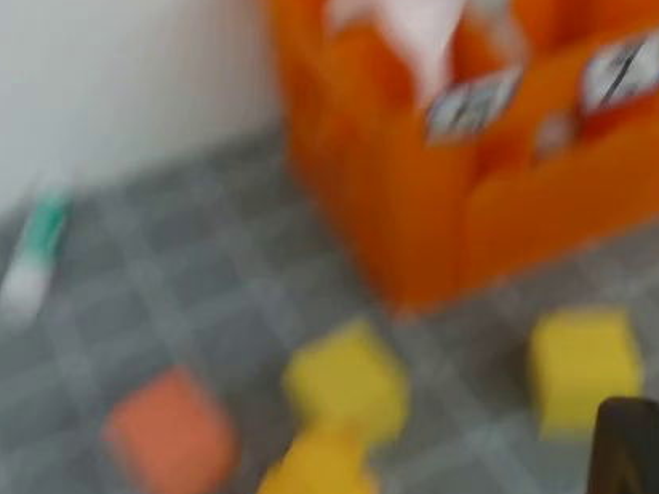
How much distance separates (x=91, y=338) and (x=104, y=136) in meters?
0.120

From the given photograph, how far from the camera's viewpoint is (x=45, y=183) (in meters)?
0.545

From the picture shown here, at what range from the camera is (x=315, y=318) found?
0.484 meters

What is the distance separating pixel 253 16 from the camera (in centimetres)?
51.8

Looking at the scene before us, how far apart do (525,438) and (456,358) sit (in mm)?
51

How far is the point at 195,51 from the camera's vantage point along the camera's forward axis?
520 mm

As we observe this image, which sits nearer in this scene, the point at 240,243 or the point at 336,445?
the point at 336,445

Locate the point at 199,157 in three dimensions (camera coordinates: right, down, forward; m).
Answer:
(-0.077, -0.053, 0.569)

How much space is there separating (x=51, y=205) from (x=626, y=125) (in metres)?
0.300

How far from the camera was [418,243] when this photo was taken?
0.447 m

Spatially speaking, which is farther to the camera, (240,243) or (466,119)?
(240,243)

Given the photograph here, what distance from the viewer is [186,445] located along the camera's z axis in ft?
1.327

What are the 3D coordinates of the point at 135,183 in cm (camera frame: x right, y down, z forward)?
(-11.3, -3.7, 55.8)

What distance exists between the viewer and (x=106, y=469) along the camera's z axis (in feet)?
1.432

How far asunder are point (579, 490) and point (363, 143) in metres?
0.172

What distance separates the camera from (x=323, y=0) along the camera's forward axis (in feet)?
1.610

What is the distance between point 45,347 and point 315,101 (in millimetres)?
184

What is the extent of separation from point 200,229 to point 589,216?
20.5cm

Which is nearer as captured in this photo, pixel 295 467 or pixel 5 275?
pixel 295 467

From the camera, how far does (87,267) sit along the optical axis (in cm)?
51.8

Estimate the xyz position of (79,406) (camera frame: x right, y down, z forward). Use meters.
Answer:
(-0.120, 0.076, 0.460)
